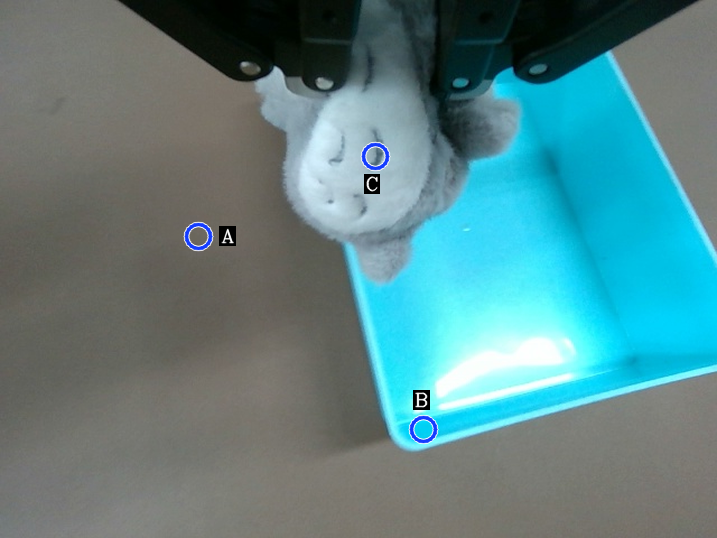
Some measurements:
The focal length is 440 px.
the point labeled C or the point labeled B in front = the point labeled C
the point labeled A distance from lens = 379 millimeters
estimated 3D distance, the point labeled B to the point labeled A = 245 millimeters
